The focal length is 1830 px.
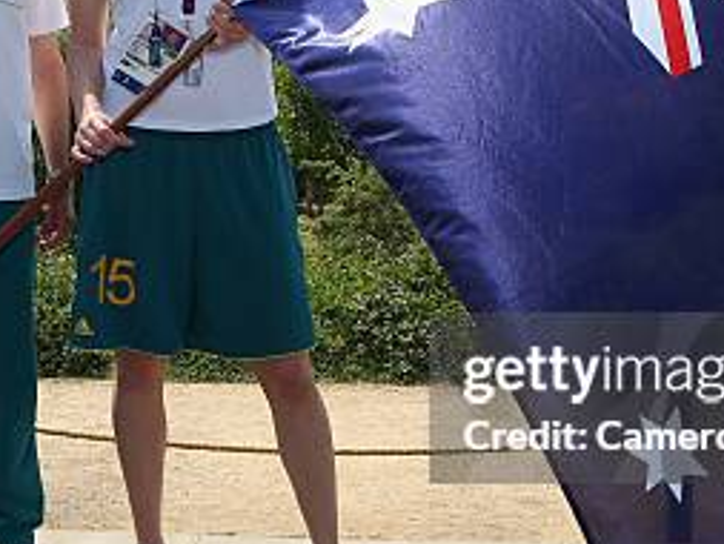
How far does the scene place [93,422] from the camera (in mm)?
7427

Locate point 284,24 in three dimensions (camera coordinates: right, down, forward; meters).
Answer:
(-0.16, -0.51, 3.76)

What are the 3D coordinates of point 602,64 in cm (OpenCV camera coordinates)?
(44, -38, 340)

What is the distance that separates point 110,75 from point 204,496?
90.7 inches

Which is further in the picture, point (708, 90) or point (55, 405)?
point (55, 405)

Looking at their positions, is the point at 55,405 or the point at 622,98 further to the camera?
the point at 55,405

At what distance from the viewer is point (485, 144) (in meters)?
3.37

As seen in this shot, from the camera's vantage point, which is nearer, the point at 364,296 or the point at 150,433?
the point at 150,433

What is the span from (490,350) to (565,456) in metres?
0.22

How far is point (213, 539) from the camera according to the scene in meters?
5.33

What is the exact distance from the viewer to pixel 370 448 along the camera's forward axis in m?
7.08

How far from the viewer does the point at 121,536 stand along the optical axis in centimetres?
530

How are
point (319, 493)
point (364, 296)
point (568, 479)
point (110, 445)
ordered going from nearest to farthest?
point (568, 479), point (319, 493), point (110, 445), point (364, 296)

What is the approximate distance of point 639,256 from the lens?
3.24m

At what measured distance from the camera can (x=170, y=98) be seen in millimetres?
4235

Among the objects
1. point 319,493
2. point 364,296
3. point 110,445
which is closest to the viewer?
point 319,493

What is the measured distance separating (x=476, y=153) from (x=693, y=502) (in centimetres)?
73

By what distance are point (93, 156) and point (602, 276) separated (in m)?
1.38

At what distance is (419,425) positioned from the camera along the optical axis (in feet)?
25.5

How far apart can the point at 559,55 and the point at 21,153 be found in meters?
1.63

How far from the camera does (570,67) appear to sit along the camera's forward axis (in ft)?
11.2

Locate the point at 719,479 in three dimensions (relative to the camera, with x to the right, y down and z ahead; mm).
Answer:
(631, 366, 3287)

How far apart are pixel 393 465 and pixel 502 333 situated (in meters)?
3.63
